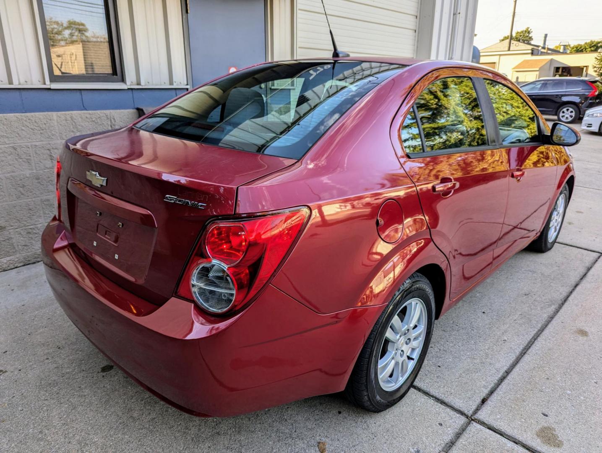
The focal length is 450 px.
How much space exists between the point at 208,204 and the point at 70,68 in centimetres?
351

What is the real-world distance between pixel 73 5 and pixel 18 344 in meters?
3.08

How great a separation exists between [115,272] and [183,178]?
575 mm

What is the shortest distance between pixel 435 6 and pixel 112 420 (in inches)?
349

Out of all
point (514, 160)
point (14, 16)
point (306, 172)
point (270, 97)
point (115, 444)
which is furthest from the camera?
point (14, 16)

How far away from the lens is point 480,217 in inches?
101

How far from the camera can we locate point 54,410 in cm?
218

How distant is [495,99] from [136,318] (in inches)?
99.9

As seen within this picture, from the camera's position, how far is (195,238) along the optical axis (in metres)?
1.52

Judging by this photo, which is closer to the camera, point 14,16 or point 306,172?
point 306,172

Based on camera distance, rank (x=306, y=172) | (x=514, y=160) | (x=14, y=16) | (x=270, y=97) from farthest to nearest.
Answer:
(x=14, y=16), (x=514, y=160), (x=270, y=97), (x=306, y=172)

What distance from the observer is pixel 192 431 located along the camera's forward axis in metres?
2.07

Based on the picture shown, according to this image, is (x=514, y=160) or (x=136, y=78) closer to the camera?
(x=514, y=160)

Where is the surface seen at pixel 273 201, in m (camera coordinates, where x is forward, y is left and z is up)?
(1.50, 0.09, 0.08)

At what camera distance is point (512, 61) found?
145ft

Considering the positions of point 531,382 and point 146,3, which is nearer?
point 531,382

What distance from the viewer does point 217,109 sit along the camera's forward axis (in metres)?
2.37

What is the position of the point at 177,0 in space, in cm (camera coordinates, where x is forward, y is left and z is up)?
(464, 128, 235)

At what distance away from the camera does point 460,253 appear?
246 centimetres

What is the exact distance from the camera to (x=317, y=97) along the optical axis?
83.6 inches

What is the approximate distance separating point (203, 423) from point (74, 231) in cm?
110

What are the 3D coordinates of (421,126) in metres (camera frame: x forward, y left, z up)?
(2.20, -0.60, 0.49)

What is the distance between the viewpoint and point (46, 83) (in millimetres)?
3875
